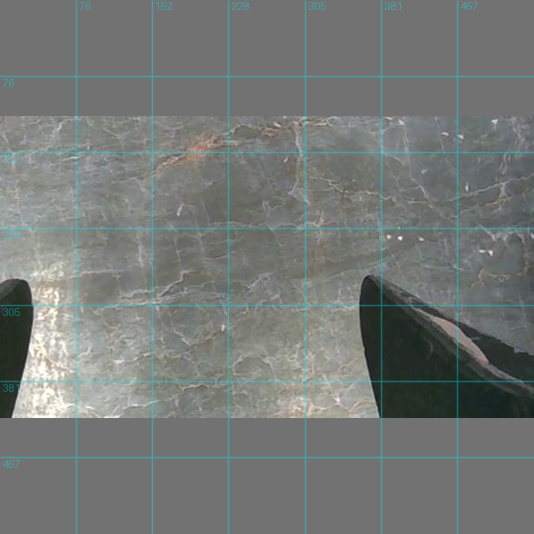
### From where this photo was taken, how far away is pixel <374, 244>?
It's roughly 35.4 cm from the lens.

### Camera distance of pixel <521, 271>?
Estimated at 37.8 cm.

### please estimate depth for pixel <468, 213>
I'd estimate 36.9 cm.

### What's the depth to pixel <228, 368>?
The depth is 33.2 cm.

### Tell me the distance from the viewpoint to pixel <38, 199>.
Maybe 30.6 cm.

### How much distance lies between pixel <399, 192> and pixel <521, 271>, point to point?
They're about 9.4 cm apart.

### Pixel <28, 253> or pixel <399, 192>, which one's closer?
Looks like pixel <28, 253>.

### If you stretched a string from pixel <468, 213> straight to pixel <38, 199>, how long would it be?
~26.1 cm

